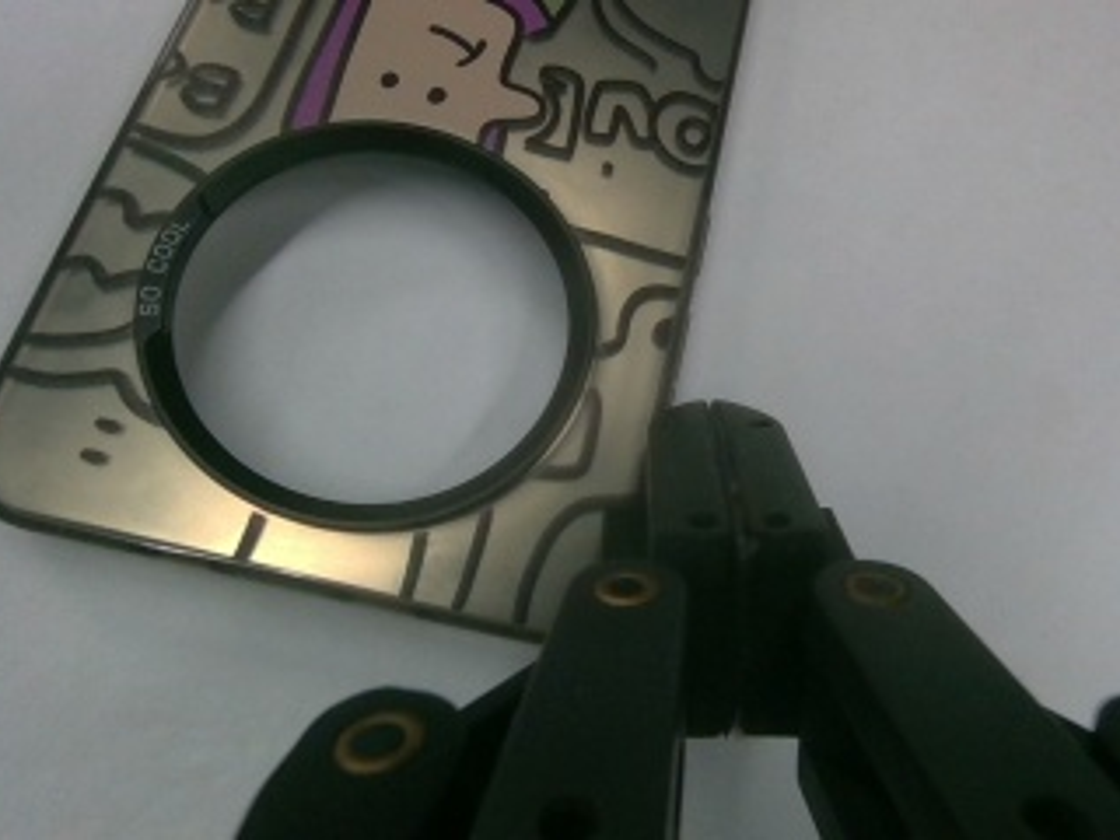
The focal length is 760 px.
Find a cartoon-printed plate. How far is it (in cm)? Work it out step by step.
Pixel: (558, 96)
Opposite edges: (89, 198), (681, 328)
Size in the image = sqrt((681 - 89)**2 + (328 - 198)**2) = 606 px
Real size ~ 8.1 cm
Distance = focal length * real size / size in the image = 760 * 8.1 / 606 = 10.2 cm
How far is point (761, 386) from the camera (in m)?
0.121
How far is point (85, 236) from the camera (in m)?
0.099
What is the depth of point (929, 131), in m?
0.143
